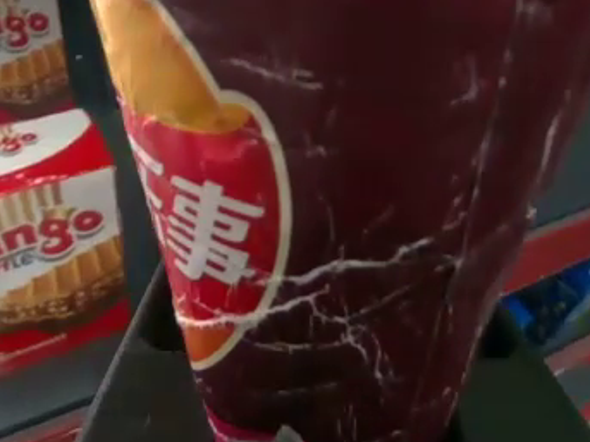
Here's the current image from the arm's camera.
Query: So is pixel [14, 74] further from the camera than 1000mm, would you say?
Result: No
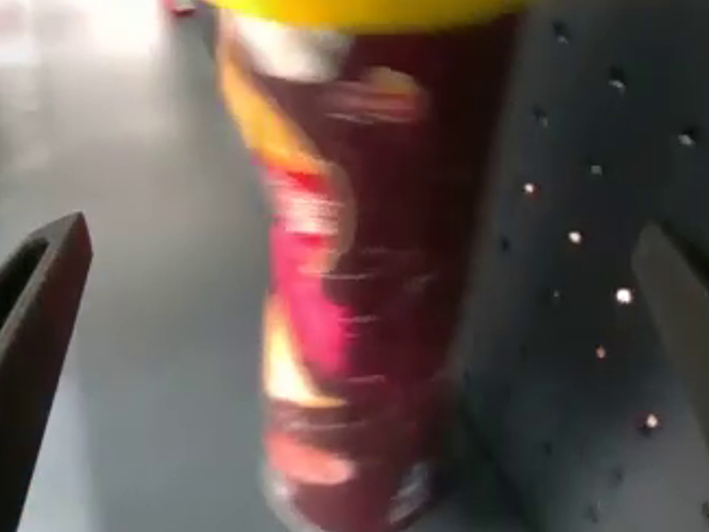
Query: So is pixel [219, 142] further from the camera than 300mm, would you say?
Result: Yes
